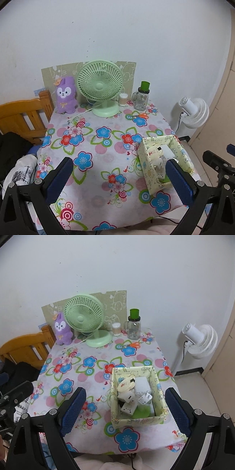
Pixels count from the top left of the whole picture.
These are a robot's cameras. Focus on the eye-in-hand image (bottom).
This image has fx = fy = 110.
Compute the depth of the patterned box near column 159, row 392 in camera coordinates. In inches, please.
Somewhere near 12.1 inches.

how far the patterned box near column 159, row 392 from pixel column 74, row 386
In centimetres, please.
About 36.3 centimetres.

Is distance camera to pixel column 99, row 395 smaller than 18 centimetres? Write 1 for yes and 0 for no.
0

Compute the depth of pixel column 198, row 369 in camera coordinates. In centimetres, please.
Roughly 122.0 centimetres.

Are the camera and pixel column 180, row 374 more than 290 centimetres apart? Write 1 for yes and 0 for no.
0

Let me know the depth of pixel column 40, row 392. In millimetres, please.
437 millimetres or so.

